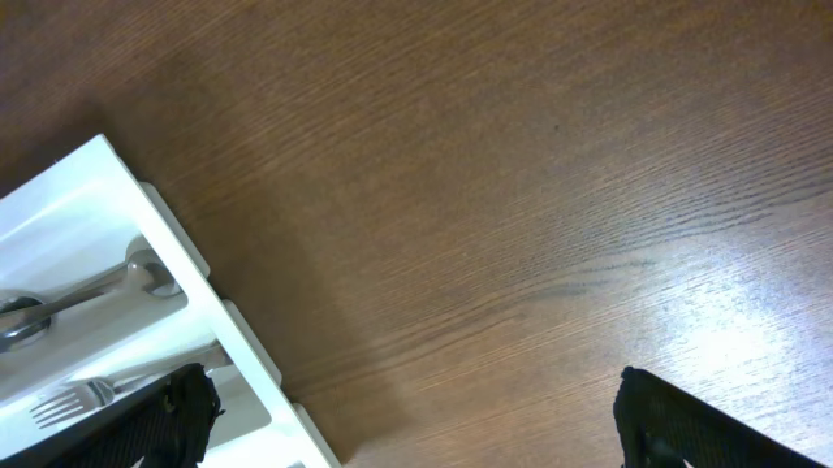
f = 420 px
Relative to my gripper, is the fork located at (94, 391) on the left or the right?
left
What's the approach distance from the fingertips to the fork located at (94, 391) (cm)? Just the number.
18.9
